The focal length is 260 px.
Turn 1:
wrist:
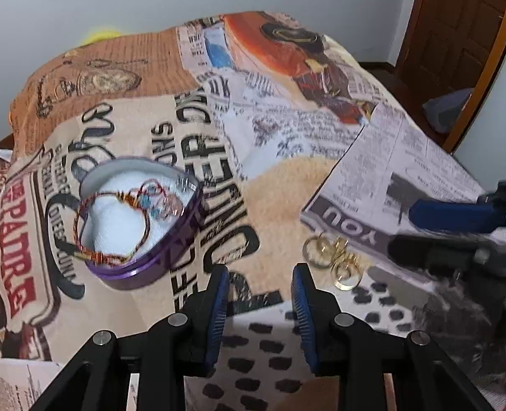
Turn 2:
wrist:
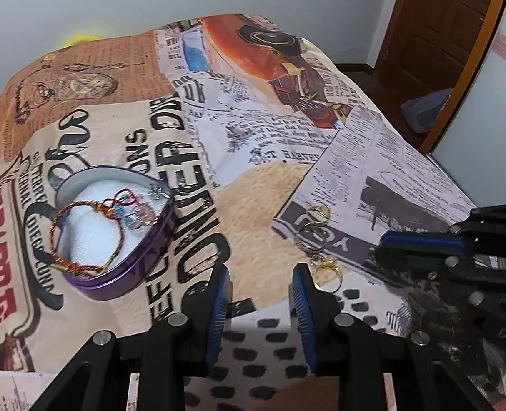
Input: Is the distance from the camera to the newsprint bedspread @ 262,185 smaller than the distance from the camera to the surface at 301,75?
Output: Yes
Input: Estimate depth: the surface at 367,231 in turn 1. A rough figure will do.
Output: 7 inches
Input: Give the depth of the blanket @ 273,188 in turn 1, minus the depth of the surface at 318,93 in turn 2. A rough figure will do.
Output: -11 inches
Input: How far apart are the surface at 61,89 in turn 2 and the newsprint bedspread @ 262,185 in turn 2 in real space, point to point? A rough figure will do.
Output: 17 inches
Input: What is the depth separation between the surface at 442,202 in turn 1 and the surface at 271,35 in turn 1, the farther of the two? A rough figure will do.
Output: 16 inches
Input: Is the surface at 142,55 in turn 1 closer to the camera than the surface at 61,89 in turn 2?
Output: No
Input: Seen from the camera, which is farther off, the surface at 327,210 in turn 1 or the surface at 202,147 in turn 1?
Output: The surface at 202,147 in turn 1
